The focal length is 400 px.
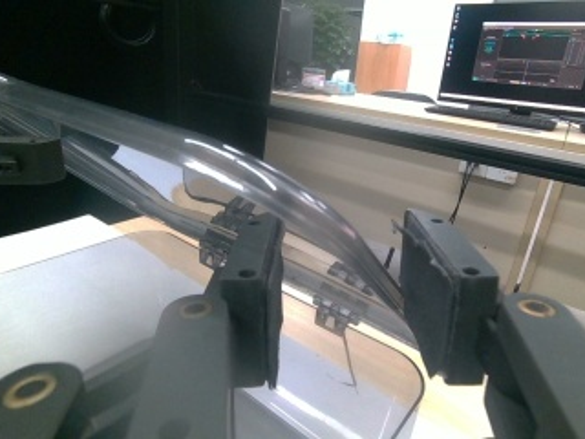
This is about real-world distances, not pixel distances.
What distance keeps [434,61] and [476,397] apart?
2.00m

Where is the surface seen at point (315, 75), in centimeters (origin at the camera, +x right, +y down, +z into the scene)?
(11.5, -70.6, 194.6)

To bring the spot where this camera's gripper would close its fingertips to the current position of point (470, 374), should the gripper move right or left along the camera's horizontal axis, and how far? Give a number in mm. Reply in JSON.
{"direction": "right", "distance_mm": 21}

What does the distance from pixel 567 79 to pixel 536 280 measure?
69.1 cm

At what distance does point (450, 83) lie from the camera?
1.55 metres

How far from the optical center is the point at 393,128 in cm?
100.1

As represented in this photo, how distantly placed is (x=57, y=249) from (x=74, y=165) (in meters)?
0.31

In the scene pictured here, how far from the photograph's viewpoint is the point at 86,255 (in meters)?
0.45

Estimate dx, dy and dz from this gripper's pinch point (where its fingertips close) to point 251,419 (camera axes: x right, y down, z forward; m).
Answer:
(-0.041, 0.129, 0.157)

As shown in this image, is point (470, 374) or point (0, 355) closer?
point (470, 374)

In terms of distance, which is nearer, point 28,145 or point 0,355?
point 28,145

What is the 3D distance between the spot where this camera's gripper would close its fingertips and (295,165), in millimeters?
1571

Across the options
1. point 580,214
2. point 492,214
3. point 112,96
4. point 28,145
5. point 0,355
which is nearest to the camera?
point 28,145

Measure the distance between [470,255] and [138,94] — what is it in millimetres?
1543

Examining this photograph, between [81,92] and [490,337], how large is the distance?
4.963ft

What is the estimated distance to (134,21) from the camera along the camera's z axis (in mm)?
1364

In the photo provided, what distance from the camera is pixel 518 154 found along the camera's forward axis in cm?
84.4

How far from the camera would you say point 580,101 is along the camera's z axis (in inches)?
50.85

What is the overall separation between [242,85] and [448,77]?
2.746 feet

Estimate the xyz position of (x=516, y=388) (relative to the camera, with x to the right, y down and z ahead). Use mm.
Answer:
(36, 27, 62)

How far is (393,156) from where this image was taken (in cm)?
139.1

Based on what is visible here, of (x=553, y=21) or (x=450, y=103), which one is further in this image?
(x=450, y=103)

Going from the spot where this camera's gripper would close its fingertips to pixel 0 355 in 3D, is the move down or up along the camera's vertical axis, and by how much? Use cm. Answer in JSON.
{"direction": "down", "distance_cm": 9.7}

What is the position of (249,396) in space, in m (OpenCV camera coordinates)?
(-0.031, 0.127, 0.286)

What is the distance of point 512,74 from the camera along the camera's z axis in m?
1.40

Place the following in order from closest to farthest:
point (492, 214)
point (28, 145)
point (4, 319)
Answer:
point (28, 145) < point (4, 319) < point (492, 214)

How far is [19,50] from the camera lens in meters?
1.19
